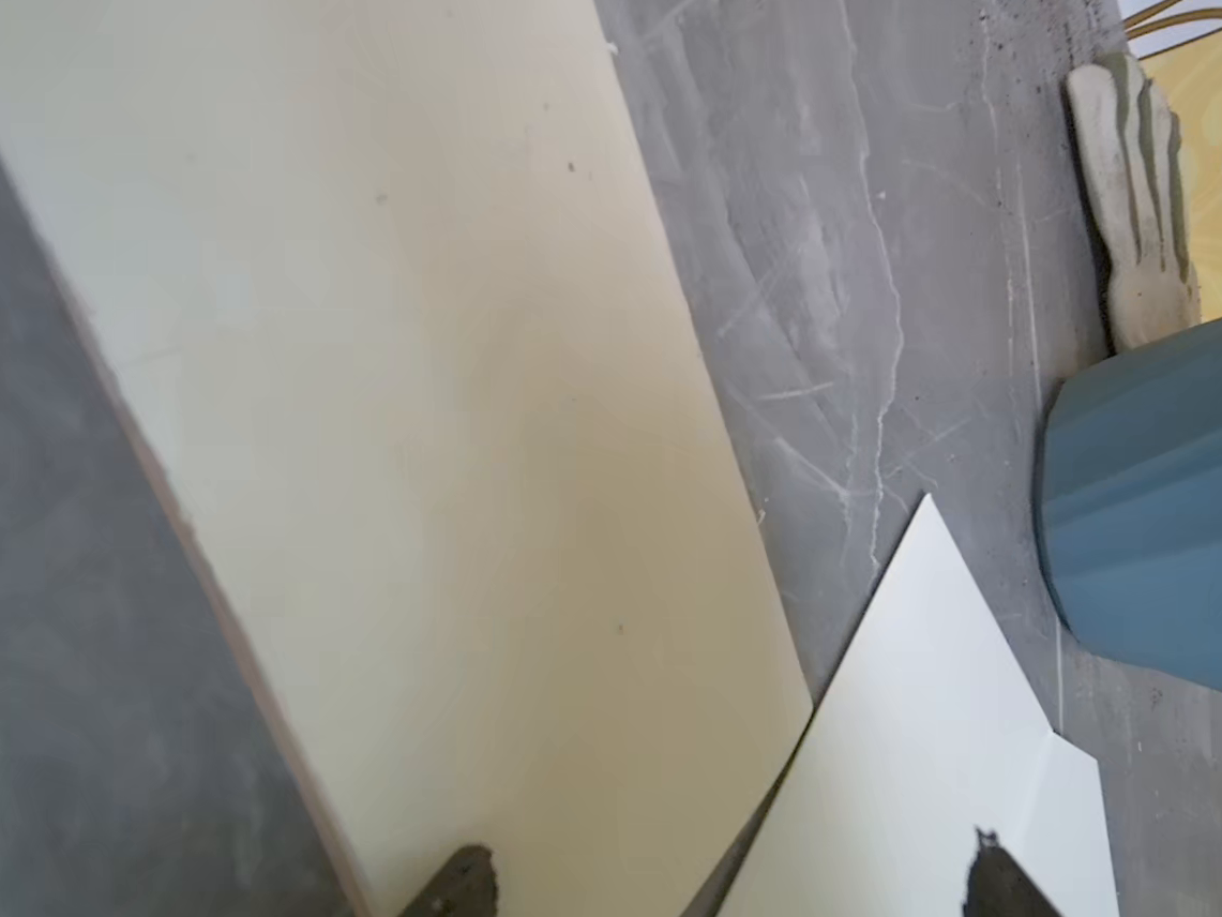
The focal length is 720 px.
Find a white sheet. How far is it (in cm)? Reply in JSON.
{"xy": [271, 35], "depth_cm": 10.3}
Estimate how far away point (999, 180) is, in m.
0.269
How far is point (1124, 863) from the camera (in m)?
0.304
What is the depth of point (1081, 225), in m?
0.326
